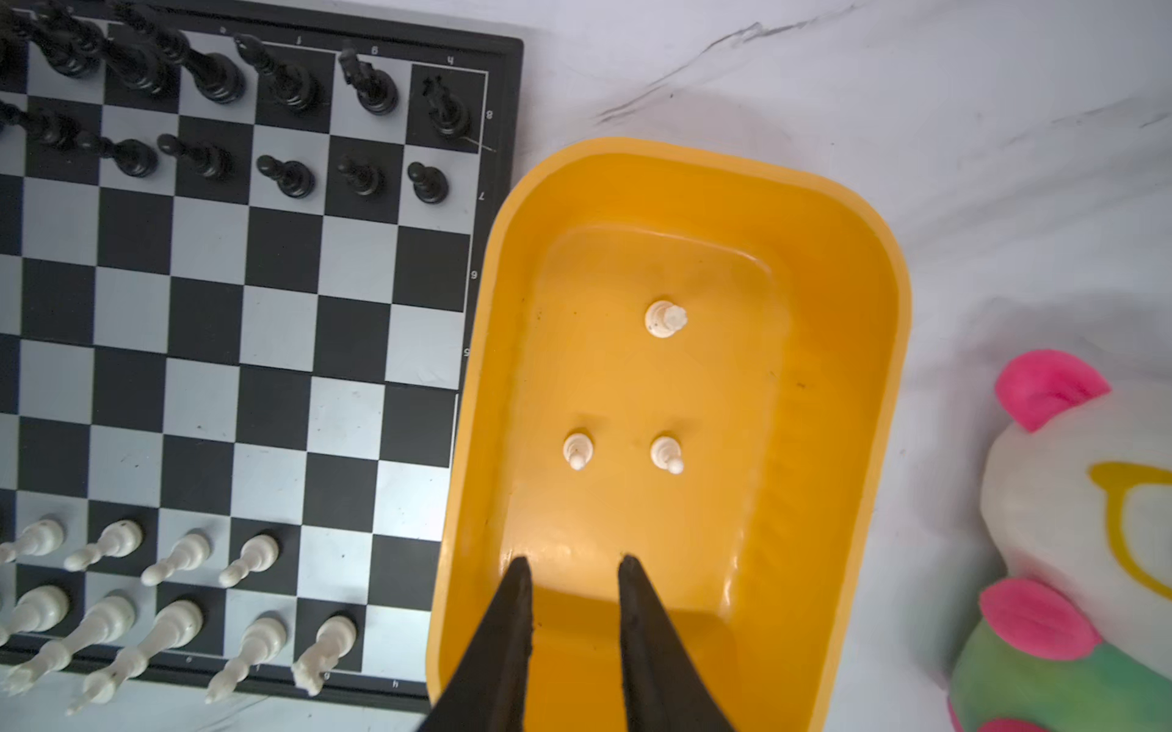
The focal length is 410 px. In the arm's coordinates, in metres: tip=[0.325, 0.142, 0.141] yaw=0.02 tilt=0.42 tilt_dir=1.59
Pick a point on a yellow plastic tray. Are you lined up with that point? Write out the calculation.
Yellow plastic tray: at (632, 222)
Spot straight below the gripper: (567, 439)
Error right in the picture ≈ 0.034 m
Error up in the picture ≈ 0.105 m
Picture right, in the arm's axes = (cos(yaw), sin(yaw)) = (cos(0.02), sin(0.02)) = (1.000, 0.020)
Picture up, in the arm's axes = (-sin(yaw), cos(yaw)) = (-0.020, 1.000)
Move = error right * picture right + error up * picture up = 0.034 * (1.000, 0.020) + 0.105 * (-0.020, 1.000) = (0.032, 0.106) m
Target = tip + move = (0.325, 0.142) + (0.032, 0.106) = (0.357, 0.248) m
Distance to move = sqrt(0.032^2 + 0.106^2) = 0.111 m
Lined up (within 0.02 m)? 0.111 >= 0.02, so no
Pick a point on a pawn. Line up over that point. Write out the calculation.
Pawn: at (429, 179)
Spot straight below the gripper: (567, 439)
Error right in the picture ≈ -0.060 m
Error up in the picture ≈ 0.116 m
Picture right, in the arm's axes = (cos(yaw), sin(yaw)) = (cos(0.02), sin(0.02)) = (1.000, 0.020)
Picture up, in the arm's axes = (-sin(yaw), cos(yaw)) = (-0.020, 1.000)
Move = error right * picture right + error up * picture up = -0.060 * (1.000, 0.020) + 0.116 * (-0.020, 1.000) = (-0.062, 0.115) m
Target = tip + move = (0.325, 0.142) + (-0.062, 0.115) = (0.263, 0.257) m
Distance to move = sqrt((-0.062)^2 + 0.115^2) = 0.131 m
Lined up before moving (within 0.02 m)? 0.131 >= 0.02, so no
